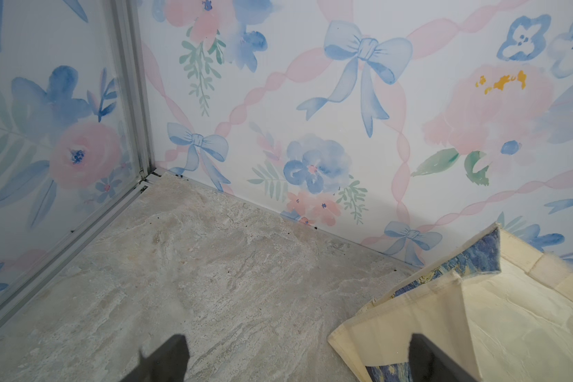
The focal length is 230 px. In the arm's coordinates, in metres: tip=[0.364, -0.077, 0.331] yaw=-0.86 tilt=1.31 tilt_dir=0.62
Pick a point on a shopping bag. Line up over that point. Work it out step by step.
Shopping bag: pixel (511, 341)
Going straight down, the gripper lands: below the picture
Error right in the picture ≈ 0.403 m
Error up in the picture ≈ 0.100 m
Picture right, in the arm's axes = (cos(yaw), sin(yaw)) = (cos(-0.86), sin(-0.86)) = (0.652, -0.758)
Picture up, in the arm's axes = (-sin(yaw), cos(yaw)) = (0.758, 0.652)
Move = error right * picture right + error up * picture up = 0.403 * (0.652, -0.758) + 0.100 * (0.758, 0.652) = (0.339, -0.240) m
Target = tip + move = (0.364, -0.077) + (0.339, -0.240) = (0.703, -0.317) m
Distance to move = sqrt(0.339^2 + (-0.240)^2) = 0.415 m
Lined up already (within 0.02 m)? 0.415 >= 0.02, so no
